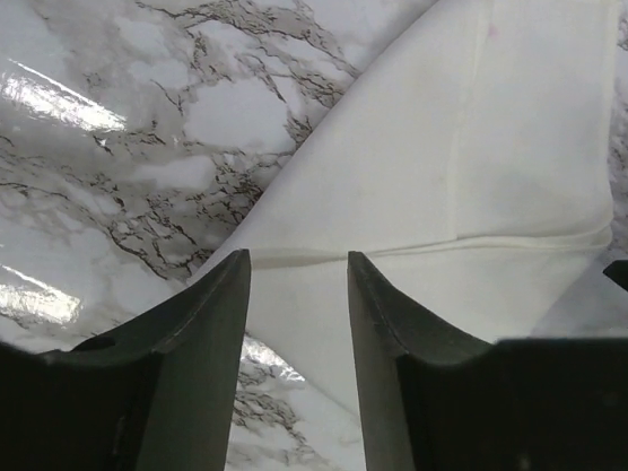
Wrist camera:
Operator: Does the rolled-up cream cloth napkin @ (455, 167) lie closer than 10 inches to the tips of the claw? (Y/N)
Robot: Y
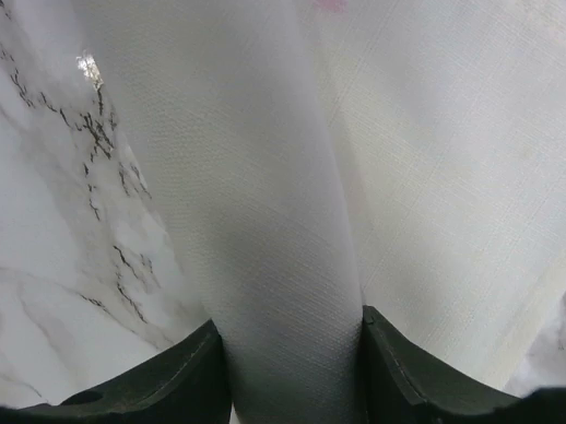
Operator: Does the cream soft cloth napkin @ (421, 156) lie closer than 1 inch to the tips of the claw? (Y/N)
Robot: N
